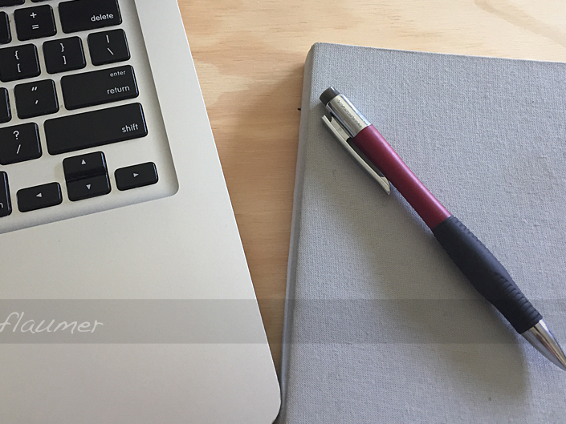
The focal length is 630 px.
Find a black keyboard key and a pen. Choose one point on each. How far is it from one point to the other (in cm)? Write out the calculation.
Black keyboard key: pixel (95, 128), depth ≈ 24.0 cm
Pen: pixel (441, 224), depth ≈ 23.8 cm
Offset in the image plane ≈ 13.7 cm
Depth offset = 24.0 - 23.8 = 0.2 cm
Total distance = √(offset in the image plane² + depth offset²) = √(13.7² + 0.2²) = 13.7 cm
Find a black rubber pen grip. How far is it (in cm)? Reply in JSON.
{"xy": [486, 273], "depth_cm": 23.1}
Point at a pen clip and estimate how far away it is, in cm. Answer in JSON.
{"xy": [356, 151], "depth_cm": 25.3}
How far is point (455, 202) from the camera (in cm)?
24.9
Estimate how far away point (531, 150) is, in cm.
25.8
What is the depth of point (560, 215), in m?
0.25
